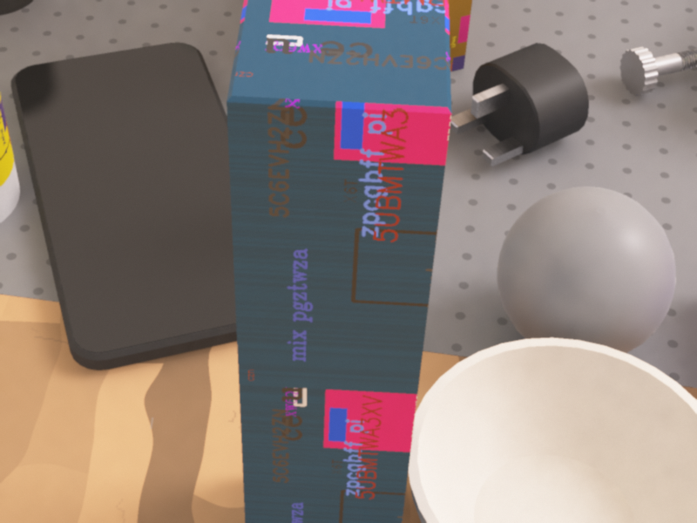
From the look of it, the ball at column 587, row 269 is 37.5 cm from the camera.
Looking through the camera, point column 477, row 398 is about 37.6 cm away.
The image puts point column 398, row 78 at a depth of 22.2 cm.
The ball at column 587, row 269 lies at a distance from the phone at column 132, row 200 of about 16.9 cm.
